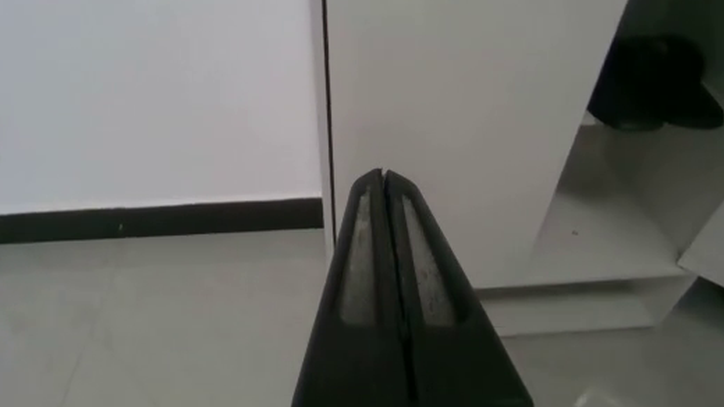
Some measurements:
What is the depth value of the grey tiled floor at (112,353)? 60.0 cm
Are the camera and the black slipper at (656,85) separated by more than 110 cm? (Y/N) N
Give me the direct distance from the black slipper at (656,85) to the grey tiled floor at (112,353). 72.7 cm
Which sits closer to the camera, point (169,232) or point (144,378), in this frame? point (144,378)
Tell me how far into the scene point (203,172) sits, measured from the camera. 67.9 cm
